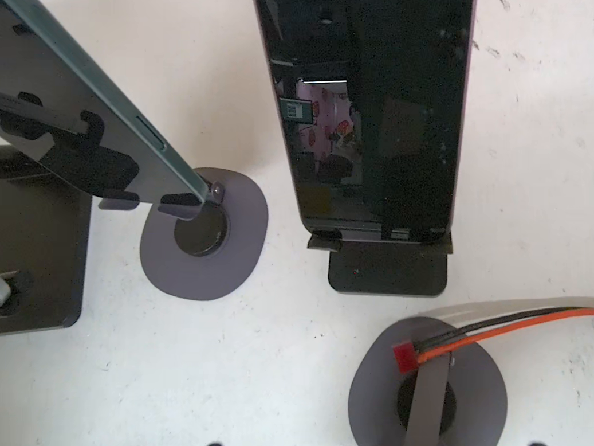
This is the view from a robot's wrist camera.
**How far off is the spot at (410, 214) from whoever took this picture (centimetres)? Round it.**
17 centimetres

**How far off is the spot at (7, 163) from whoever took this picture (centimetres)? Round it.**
28 centimetres

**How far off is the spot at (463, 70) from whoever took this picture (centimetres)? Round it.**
12 centimetres

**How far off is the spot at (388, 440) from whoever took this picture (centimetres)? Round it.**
20 centimetres

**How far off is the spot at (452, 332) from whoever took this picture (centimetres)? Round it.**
19 centimetres

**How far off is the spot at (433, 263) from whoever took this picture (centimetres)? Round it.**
21 centimetres

